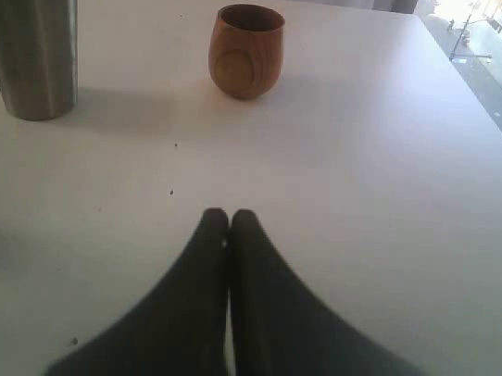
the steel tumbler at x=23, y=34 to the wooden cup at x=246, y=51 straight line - 18.5 cm.
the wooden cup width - 7.1 cm.
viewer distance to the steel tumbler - 33.6 cm.
